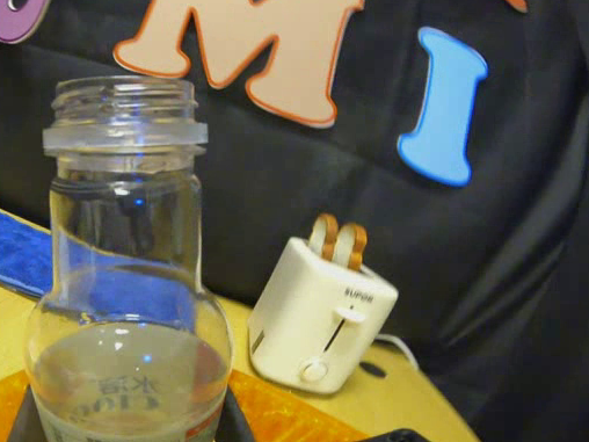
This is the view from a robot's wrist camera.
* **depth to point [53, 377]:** 2.9 in.
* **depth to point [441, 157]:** 23.6 in.
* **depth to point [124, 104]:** 2.9 in.
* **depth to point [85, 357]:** 2.9 in.
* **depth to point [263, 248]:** 23.0 in.
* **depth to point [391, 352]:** 26.3 in.
